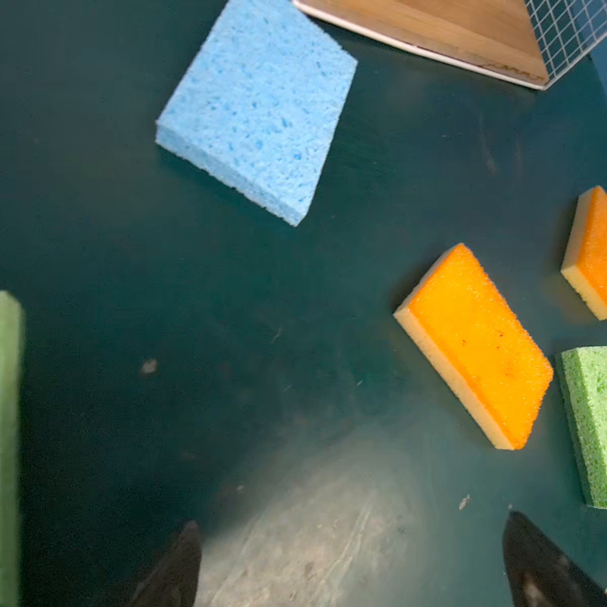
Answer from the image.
Which side of the blue sponge near (253, 108), left or right in the image, would need padding to protect it from a sideways knock against the green sponge near (604, 424)?
1: left
2: right
2
Which side should I shove the orange sponge near (456, 317) from, right or left, so it slides out of the frame across the closer side edge?
1: left
2: right
1
Cropping away the half of the image without the green sponge near (604, 424), which half would be kept, right or left?
1: right
2: left
1
Tap the blue sponge near (253, 108) on its left side, camera view. Does the blue sponge near (253, 108) end up closer or farther, relative to the orange sponge near (456, 317)?
1: closer
2: farther
1
After applying np.flipud to the image, which would appear higher, the green sponge near (604, 424) or the orange sponge near (456, 317)?
1: the green sponge
2: the orange sponge
1
